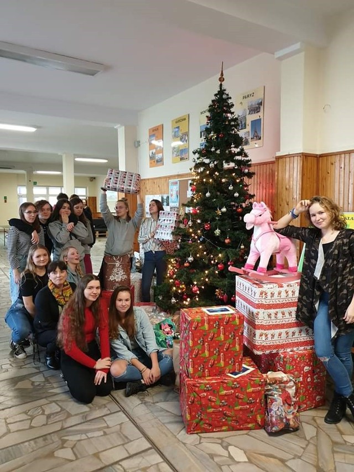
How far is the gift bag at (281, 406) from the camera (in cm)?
219.3
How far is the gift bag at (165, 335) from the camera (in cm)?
337.9
